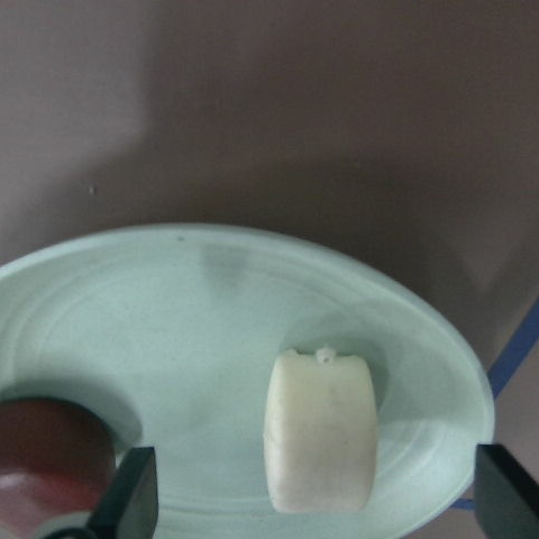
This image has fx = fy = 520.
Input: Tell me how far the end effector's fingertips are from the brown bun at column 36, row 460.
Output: ~9.4 cm
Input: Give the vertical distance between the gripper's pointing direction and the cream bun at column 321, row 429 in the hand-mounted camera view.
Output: up: 0.7 cm
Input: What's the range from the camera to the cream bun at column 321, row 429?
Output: ~16.4 cm
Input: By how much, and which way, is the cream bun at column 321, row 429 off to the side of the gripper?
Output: right: 0.4 cm
